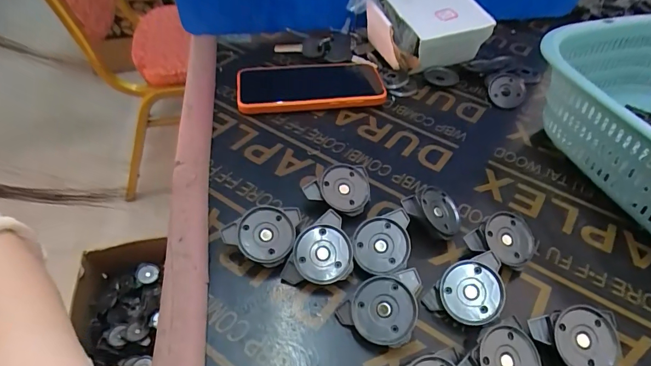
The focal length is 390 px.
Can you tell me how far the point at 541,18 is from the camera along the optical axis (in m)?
0.62

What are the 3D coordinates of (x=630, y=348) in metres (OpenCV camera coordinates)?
(0.210, 0.114, 0.261)

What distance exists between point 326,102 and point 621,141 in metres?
0.27

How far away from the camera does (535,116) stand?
446mm

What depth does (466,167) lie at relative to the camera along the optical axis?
0.38 meters

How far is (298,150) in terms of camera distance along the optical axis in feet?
1.29

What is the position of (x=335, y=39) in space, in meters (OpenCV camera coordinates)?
(0.013, -0.189, 0.523)

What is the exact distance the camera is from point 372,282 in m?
0.26

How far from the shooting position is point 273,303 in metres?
0.28

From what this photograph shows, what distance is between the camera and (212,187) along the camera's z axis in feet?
1.17

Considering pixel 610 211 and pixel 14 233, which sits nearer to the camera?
pixel 14 233

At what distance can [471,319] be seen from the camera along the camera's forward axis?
0.26 m

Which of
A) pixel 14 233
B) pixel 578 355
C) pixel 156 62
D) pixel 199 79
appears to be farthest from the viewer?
pixel 156 62

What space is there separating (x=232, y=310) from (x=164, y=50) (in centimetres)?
103.1

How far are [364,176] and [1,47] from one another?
2502 mm

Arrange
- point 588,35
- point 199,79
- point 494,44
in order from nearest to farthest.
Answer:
1. point 588,35
2. point 199,79
3. point 494,44

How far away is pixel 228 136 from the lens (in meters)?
0.41

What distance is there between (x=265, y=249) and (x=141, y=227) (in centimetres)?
115.5

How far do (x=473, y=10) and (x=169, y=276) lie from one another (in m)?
0.45

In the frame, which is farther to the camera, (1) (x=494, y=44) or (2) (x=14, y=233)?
(1) (x=494, y=44)

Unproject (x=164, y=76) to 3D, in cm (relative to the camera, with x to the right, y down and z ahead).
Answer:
(-44.0, -28.9, 110.2)

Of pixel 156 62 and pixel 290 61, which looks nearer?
pixel 290 61

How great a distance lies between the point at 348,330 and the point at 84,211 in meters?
1.30
